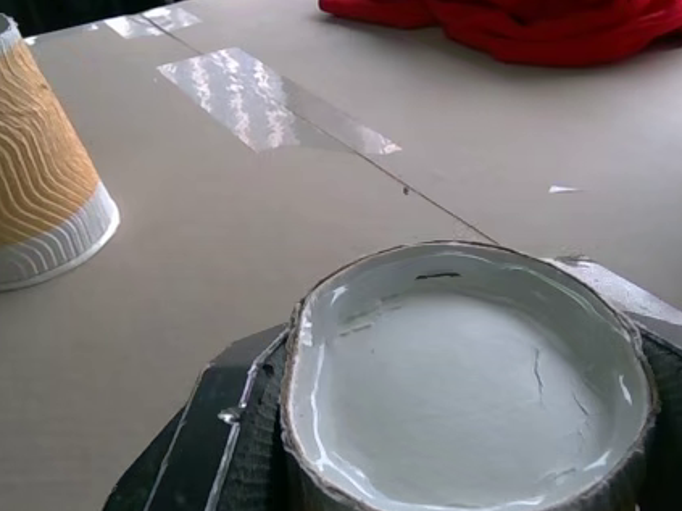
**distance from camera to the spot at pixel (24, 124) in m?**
0.237 metres

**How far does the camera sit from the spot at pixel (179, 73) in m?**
0.427 metres

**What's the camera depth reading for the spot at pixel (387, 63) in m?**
0.405 metres

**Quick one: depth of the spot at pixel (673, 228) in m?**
0.234 metres

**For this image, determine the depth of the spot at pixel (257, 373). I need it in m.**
0.082 metres

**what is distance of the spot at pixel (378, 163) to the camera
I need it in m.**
0.300 metres

